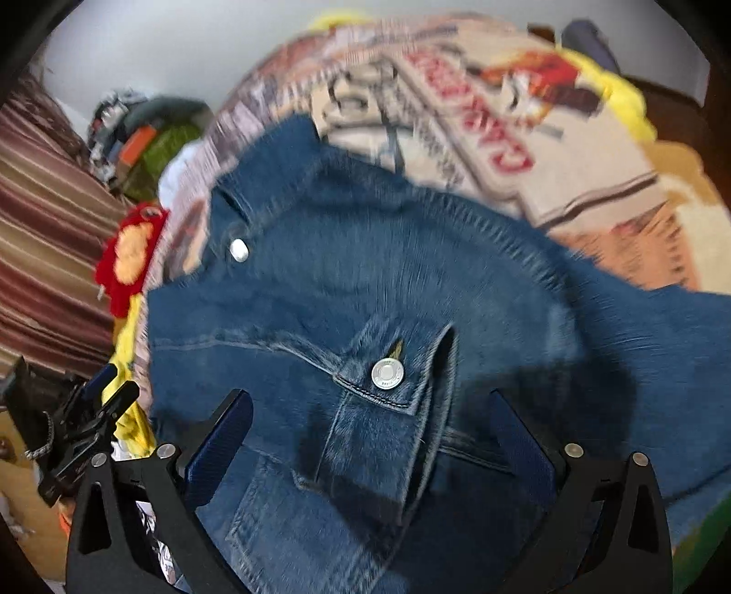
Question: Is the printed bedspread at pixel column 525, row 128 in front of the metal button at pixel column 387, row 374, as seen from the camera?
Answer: Nope.

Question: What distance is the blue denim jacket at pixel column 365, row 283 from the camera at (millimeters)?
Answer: 183 millimeters.

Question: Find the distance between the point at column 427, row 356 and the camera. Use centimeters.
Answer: 15.1 centimeters.

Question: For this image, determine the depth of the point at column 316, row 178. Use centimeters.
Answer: 19.4 centimeters.

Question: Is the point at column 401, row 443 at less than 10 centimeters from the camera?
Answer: Nope.

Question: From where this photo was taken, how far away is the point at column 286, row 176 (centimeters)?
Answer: 20.5 centimeters.

